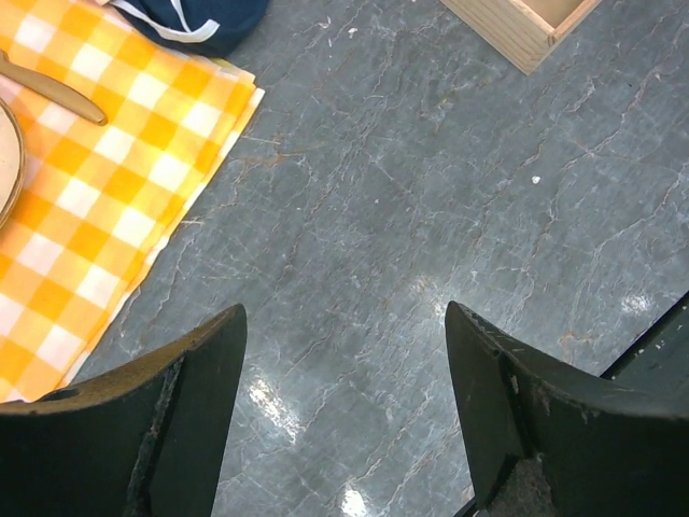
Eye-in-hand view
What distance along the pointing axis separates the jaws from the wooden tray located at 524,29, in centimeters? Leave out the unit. 27.3
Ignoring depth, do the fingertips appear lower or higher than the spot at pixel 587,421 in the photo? higher
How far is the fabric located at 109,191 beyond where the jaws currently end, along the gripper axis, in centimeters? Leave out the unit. 16.7
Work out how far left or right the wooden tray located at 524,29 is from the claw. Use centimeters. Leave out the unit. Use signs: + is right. 14.1
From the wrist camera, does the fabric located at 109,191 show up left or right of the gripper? left
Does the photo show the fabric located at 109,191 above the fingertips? yes
